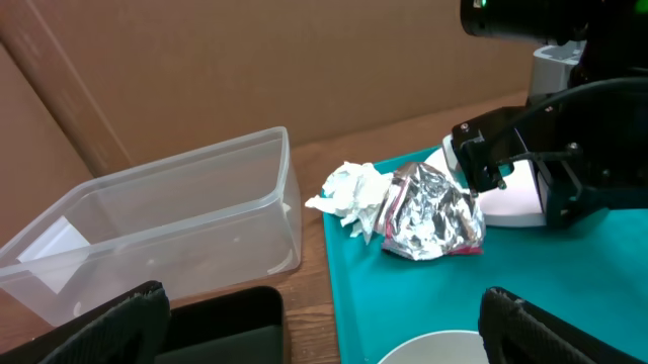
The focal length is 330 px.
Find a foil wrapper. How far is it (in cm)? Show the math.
Location: (430, 225)
Edges: (384, 200), (484, 233)
Size in pixels = √((484 - 384)² + (233 - 200)²) = 105 px
True size ≈ 9.3 cm
Depth = focal length × true size / size in pixels = 330 × 9.3 / 105 = 29.2 cm
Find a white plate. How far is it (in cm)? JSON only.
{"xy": [453, 347], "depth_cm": 18.5}
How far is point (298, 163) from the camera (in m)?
0.564
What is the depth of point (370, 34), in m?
0.535
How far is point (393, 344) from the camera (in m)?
0.247
